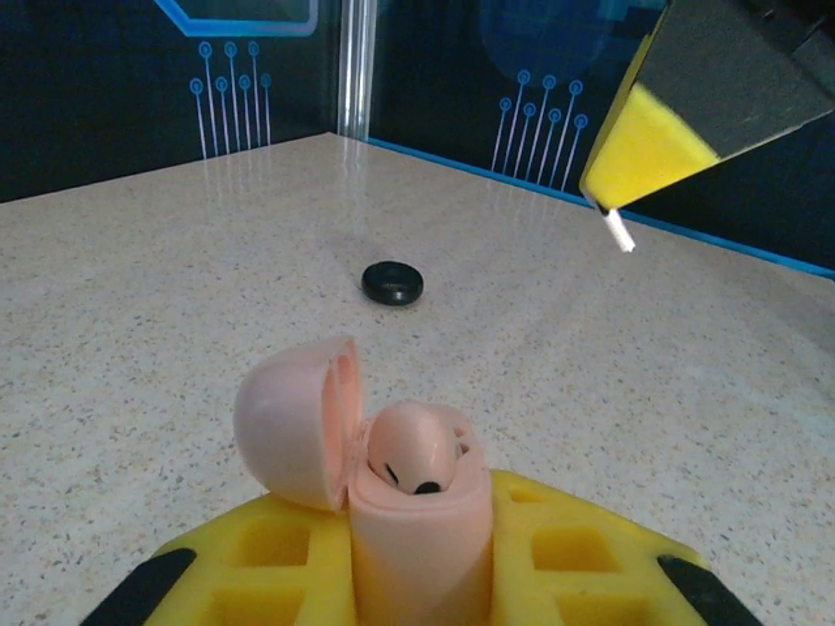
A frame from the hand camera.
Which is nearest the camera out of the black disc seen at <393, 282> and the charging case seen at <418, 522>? charging case
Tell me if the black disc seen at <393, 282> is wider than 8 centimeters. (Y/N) N
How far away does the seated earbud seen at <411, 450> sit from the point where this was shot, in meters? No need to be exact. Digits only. 0.07
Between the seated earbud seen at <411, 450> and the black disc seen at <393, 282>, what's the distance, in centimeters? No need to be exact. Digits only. 32
